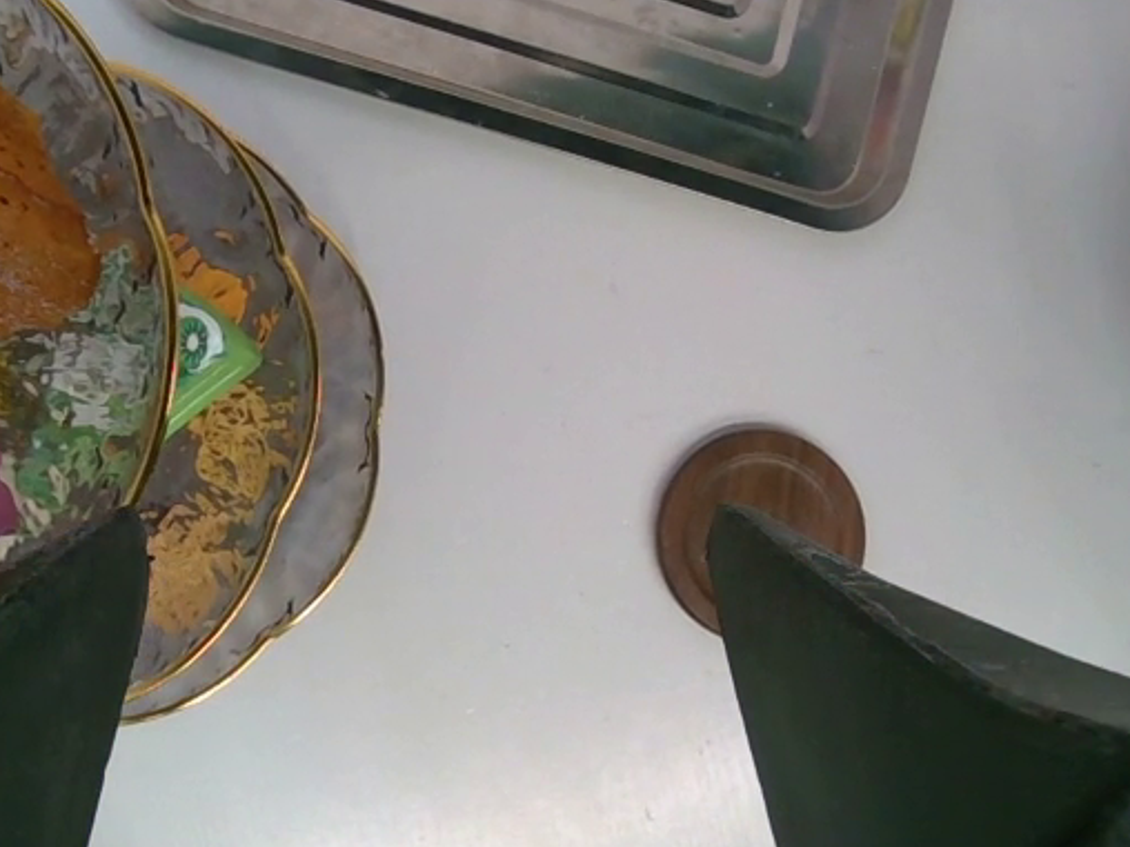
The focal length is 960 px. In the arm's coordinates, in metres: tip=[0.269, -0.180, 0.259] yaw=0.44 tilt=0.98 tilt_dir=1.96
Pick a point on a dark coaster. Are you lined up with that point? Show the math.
Dark coaster: pixel (757, 467)
Going straight down, the gripper lands at: (390, 514)
Offset right in the image ≈ 0.155 m
Offset up in the image ≈ 0.020 m
Image right, in the arm's axes = (cos(yaw), sin(yaw)) = (cos(0.44), sin(0.44)) = (0.905, 0.426)
Image up, in the arm's axes = (-sin(yaw), cos(yaw)) = (-0.426, 0.905)
Move = offset right · image right + offset up · image up = 0.155 · (0.905, 0.426) + 0.020 · (-0.426, 0.905) = (0.132, 0.084) m
New position = tip + move = (0.269, -0.180) + (0.132, 0.084) = (0.401, -0.096) m
Distance to move = √(0.132² + 0.084²) = 0.156 m
Lined up (within 0.02 m)? 0.156 ≥ 0.02, so no
